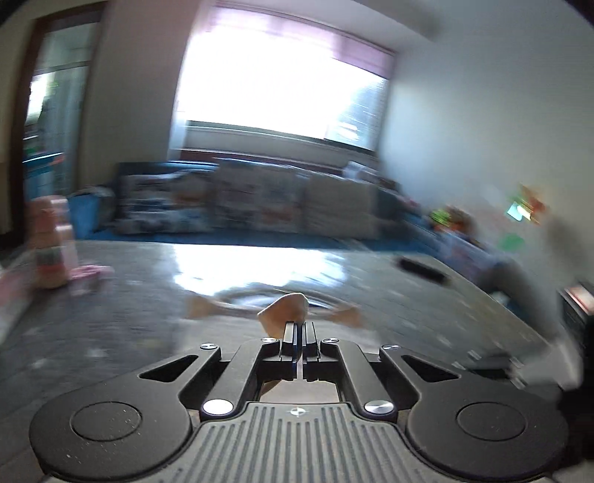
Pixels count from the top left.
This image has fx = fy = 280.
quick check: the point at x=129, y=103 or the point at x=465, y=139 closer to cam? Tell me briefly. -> Should be the point at x=129, y=103.
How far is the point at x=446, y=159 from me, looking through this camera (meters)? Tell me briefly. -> Looks like 1.99 meters.
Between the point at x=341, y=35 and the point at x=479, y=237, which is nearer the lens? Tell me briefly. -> Going with the point at x=479, y=237.
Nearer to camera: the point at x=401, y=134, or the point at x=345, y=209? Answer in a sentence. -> The point at x=345, y=209 sits closer.
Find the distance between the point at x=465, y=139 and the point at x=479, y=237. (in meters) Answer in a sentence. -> They're about 0.81 meters apart.
